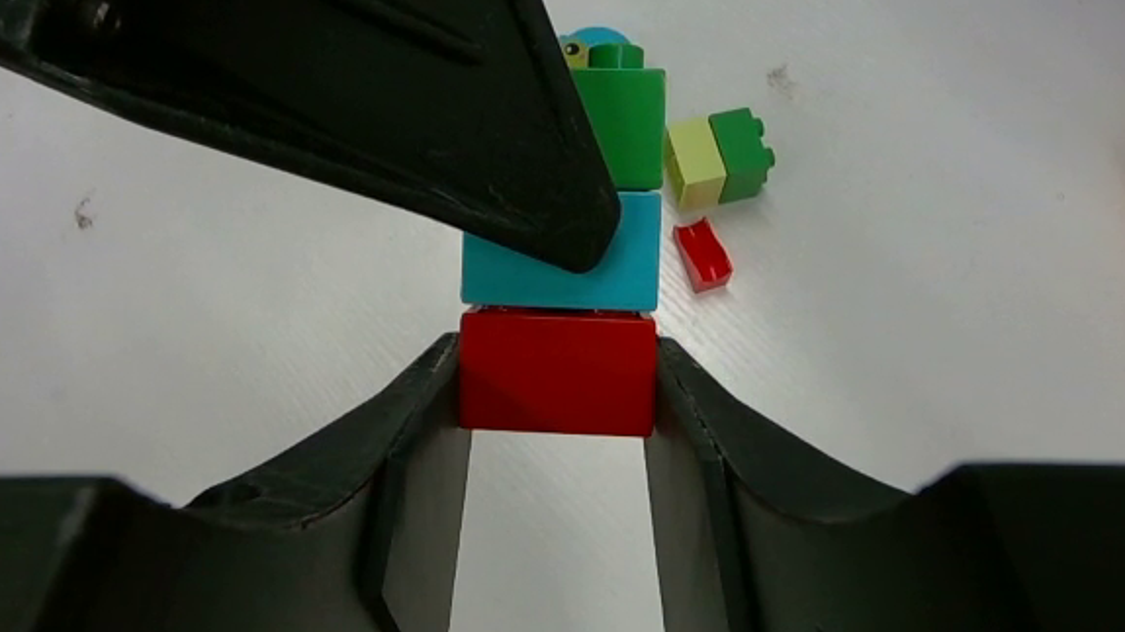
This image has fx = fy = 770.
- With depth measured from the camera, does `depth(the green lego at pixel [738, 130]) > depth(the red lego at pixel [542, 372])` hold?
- Yes.
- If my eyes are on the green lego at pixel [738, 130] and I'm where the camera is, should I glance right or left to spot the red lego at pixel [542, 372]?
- Left.
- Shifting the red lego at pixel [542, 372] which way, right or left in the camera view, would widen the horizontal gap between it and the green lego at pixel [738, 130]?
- Left.
